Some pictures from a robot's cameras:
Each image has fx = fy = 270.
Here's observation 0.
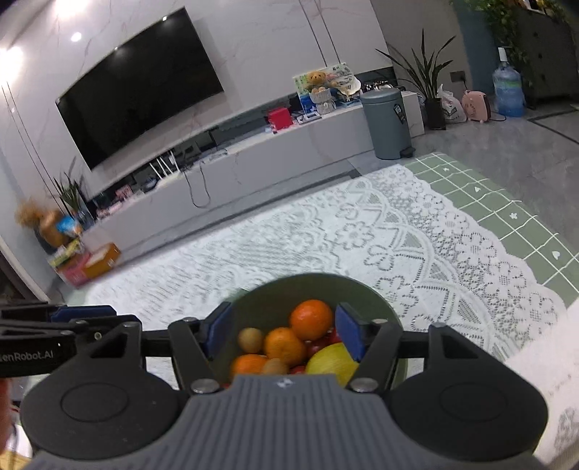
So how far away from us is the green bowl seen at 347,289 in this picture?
~25 cm

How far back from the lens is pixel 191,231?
~168 cm

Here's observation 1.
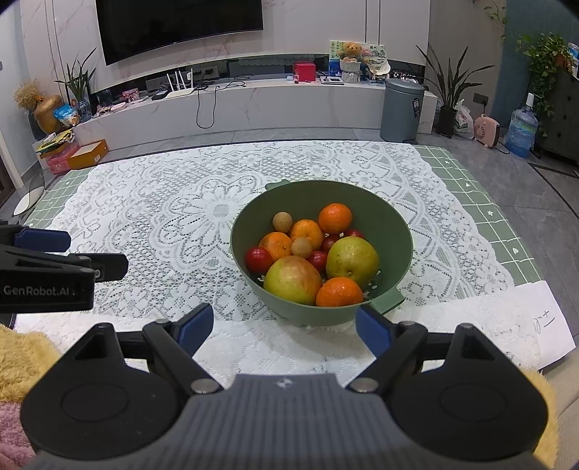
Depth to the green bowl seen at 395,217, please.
~30 cm

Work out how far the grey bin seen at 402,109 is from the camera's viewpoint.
~137 cm

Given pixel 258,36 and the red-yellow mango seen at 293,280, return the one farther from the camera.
pixel 258,36

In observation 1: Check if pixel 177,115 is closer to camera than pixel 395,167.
no

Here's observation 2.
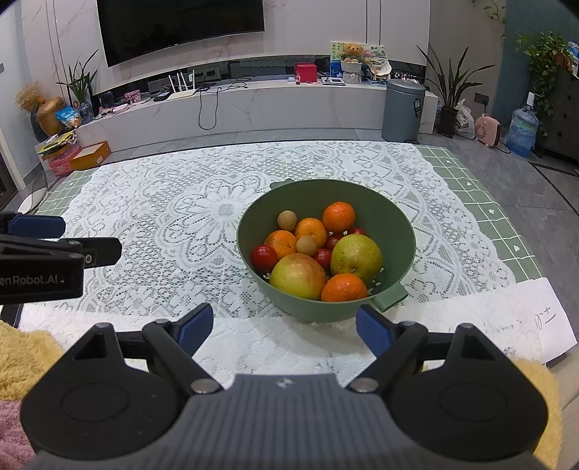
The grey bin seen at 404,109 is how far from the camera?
~137 cm

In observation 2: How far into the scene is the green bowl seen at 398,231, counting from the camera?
~31 cm

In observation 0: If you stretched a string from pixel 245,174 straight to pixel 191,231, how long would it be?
~51 cm

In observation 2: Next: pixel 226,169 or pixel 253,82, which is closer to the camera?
pixel 226,169

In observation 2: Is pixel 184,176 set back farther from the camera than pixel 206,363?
yes

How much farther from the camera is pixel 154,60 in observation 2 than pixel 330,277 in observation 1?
120 cm

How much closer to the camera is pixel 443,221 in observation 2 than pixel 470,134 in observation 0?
100 cm

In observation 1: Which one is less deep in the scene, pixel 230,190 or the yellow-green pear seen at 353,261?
the yellow-green pear seen at 353,261

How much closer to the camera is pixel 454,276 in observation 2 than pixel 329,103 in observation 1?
126 cm

